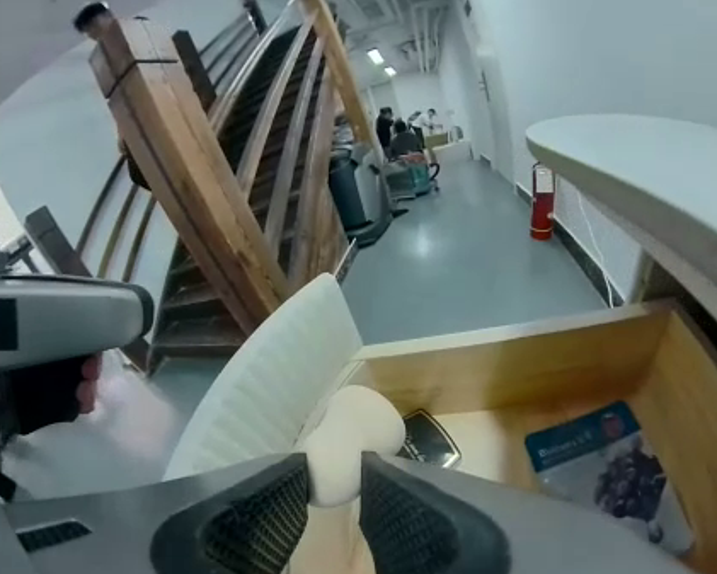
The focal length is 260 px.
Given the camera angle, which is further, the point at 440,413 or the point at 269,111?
the point at 269,111

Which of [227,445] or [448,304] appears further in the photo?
[448,304]

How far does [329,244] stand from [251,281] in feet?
3.113

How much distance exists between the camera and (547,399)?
0.202 m

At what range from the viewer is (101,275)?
51.98 inches

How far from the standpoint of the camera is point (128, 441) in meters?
0.997

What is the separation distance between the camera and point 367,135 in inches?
90.81

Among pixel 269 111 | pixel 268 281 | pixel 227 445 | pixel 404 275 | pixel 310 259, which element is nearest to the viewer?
pixel 227 445

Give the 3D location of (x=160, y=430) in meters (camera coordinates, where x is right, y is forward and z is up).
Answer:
(-1.071, 1.029, -0.744)

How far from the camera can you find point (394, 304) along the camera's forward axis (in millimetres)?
1408

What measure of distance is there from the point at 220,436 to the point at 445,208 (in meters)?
2.592

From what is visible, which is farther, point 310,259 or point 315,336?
point 310,259

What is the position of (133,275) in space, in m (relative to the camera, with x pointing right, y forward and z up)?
(-1.658, 1.542, 0.148)

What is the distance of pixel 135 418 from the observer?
3.750 feet

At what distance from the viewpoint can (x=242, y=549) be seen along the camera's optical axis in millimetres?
47

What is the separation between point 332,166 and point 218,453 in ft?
6.368

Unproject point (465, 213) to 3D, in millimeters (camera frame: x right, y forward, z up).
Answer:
(923, 2179, 646)

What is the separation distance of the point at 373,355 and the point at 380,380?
0.096 feet

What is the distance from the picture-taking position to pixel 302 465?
92 millimetres

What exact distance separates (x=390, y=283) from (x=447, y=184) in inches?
84.47

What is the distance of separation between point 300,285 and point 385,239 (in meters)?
1.106

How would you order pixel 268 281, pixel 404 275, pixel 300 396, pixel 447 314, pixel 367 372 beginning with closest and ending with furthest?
pixel 300 396, pixel 367 372, pixel 268 281, pixel 447 314, pixel 404 275

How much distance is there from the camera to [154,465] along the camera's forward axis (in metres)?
0.849
